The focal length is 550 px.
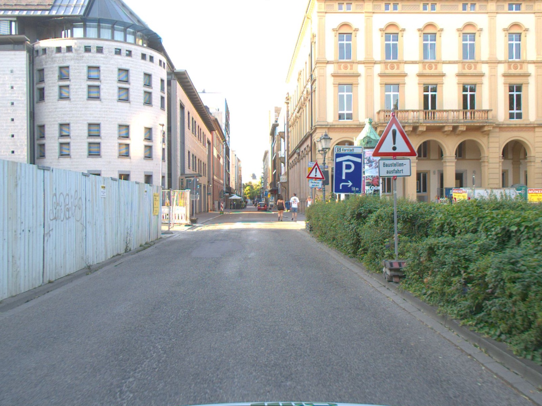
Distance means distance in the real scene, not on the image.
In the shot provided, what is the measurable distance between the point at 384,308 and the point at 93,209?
291 inches

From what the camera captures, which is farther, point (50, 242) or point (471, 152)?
point (471, 152)

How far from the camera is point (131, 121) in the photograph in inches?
1470

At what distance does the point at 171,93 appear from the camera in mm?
44405

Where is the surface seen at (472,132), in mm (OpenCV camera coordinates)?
(16681, -5586, 45438)

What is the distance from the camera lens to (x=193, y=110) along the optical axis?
2240 inches

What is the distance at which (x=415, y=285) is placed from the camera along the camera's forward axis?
8.93 m

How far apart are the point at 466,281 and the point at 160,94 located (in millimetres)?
35245

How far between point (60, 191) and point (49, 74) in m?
29.3

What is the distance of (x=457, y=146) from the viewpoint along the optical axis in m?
45.4

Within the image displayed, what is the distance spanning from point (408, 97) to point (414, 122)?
2.43 metres

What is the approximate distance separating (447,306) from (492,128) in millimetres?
41708

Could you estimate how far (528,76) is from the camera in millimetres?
45745

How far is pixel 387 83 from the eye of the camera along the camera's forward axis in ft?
148

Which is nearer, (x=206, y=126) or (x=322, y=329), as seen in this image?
(x=322, y=329)

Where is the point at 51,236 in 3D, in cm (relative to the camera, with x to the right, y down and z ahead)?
(-399, 58, 991)

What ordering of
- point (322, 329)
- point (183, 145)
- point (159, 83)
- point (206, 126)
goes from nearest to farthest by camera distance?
1. point (322, 329)
2. point (159, 83)
3. point (183, 145)
4. point (206, 126)

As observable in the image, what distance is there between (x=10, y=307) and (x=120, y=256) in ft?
23.0

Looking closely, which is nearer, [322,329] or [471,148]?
[322,329]

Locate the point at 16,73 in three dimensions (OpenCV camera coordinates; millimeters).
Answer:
(-16586, -8043, 35435)

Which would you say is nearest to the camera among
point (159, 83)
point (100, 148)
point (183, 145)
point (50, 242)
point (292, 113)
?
point (50, 242)

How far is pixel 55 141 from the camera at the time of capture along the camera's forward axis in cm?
3624

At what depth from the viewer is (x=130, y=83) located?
122 ft
